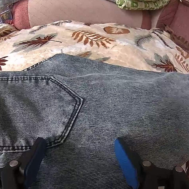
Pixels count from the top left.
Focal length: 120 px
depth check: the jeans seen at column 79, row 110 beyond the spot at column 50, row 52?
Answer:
No
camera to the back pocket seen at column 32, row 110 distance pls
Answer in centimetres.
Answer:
12.6 cm
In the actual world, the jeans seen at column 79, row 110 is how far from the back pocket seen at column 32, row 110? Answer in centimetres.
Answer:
5.7 cm
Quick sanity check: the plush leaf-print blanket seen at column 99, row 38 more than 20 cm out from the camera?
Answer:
Yes
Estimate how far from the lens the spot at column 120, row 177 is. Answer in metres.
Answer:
0.093 m
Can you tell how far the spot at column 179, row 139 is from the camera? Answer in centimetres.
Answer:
13.3 cm
